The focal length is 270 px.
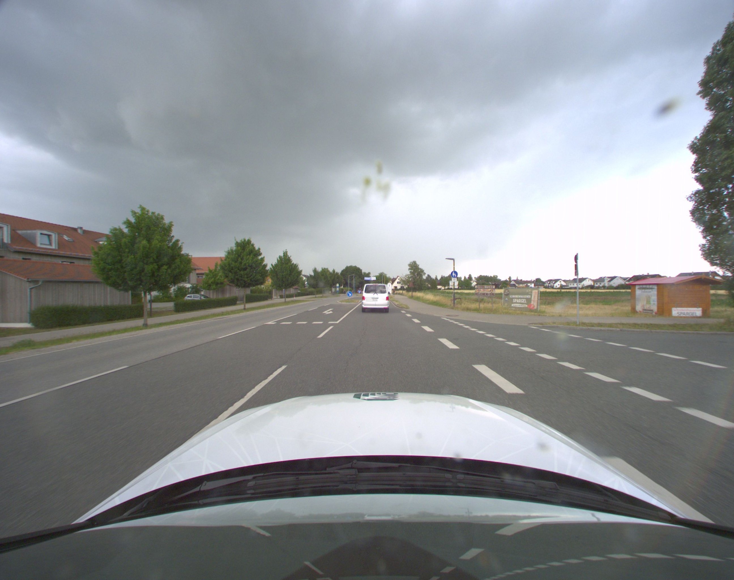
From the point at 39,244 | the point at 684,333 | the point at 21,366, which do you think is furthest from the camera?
the point at 39,244

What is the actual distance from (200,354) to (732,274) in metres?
19.5

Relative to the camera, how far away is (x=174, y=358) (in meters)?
6.35

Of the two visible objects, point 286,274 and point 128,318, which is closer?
point 128,318

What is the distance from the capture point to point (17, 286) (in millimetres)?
16165

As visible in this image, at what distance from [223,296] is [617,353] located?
122 feet

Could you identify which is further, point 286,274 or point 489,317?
point 286,274

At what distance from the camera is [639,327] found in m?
11.5

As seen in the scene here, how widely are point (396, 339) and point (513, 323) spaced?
7835 millimetres

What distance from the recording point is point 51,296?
1690cm

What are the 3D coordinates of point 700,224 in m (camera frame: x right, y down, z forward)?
(13.92, -2.69, 11.64)

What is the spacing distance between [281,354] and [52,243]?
132 ft

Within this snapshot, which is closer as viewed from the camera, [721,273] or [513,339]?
[513,339]

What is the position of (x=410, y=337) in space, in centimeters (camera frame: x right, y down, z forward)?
(121, 154, 868)

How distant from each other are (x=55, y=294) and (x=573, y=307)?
133 feet

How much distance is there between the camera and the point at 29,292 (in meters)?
16.1

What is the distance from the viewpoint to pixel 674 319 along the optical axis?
13.6 m

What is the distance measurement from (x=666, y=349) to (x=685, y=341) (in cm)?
260

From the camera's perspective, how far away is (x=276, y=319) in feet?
48.8

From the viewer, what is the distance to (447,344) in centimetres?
743

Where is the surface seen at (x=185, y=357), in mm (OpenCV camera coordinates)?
(-4389, 1603, 6448)

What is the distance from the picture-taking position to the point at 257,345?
7780mm

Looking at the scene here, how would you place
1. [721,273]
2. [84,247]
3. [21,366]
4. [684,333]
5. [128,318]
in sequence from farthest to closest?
1. [84,247]
2. [128,318]
3. [721,273]
4. [684,333]
5. [21,366]
